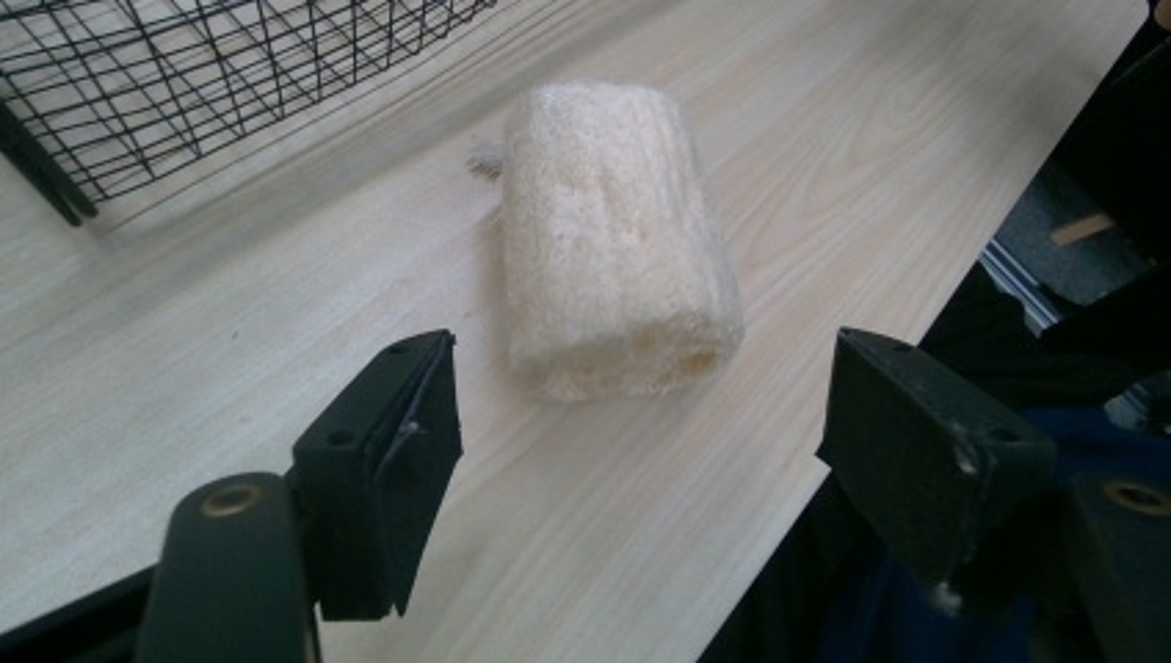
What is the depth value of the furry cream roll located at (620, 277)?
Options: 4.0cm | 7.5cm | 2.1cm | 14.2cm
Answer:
14.2cm
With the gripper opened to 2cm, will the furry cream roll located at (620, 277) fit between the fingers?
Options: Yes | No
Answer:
No
